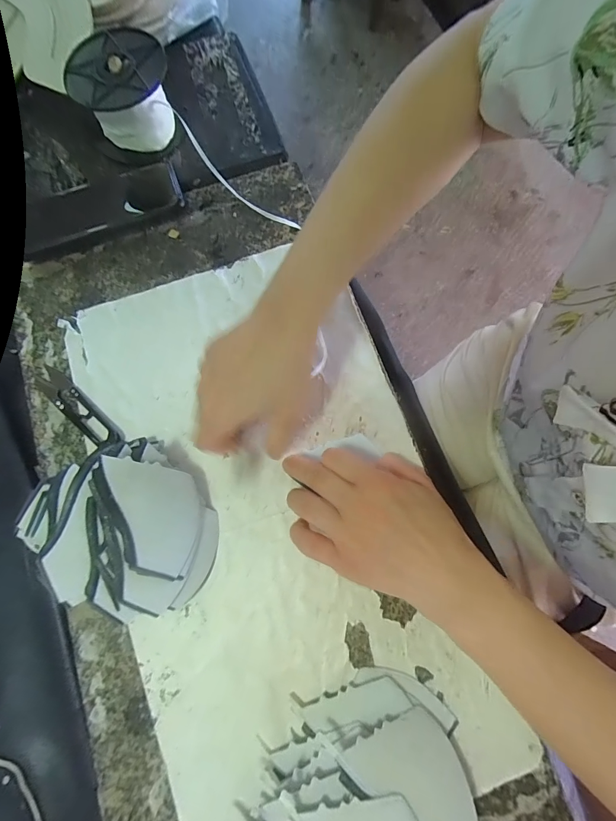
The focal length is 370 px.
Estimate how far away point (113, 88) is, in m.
0.341
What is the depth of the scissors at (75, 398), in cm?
32.0
